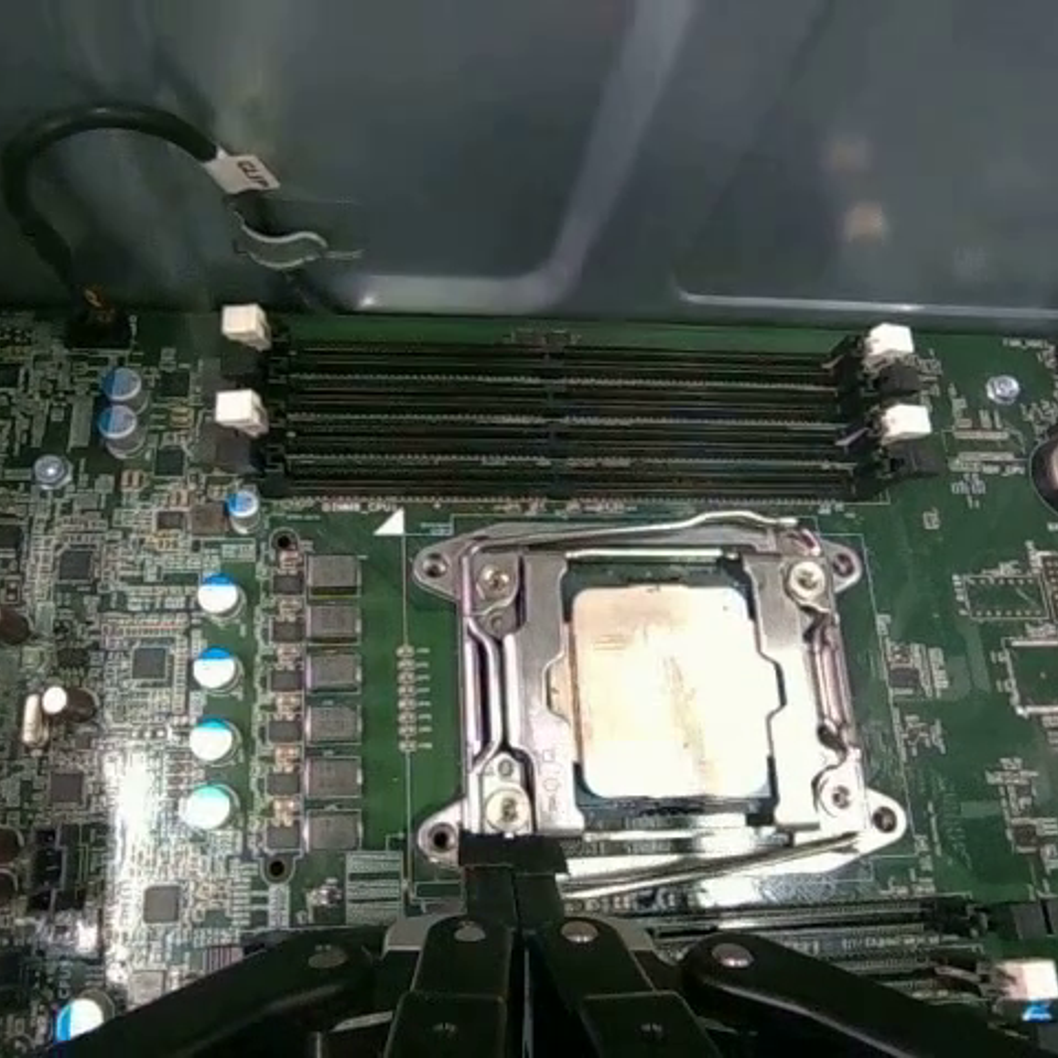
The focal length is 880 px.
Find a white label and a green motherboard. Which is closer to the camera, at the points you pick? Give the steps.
White label: at (241, 175), depth ≈ 16.7 cm
Green motherboard: at (999, 618), depth ≈ 20.4 cm
Comparison: 16.7 < 20.4
Answer: white label
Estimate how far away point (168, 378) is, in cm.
19.9
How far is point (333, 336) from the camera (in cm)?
20.6
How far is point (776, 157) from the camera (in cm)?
16.7
